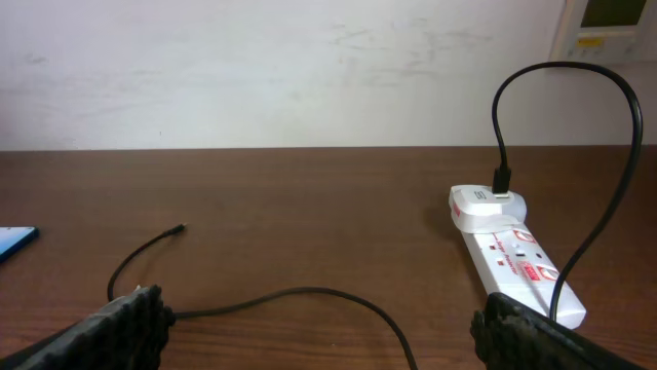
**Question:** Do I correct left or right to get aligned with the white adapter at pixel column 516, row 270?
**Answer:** That's right.

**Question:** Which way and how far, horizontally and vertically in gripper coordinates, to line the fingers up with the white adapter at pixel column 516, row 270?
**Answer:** Go 17.3 cm right and 12.6 cm down.

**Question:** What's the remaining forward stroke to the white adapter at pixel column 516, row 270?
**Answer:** 17.1 cm forward.

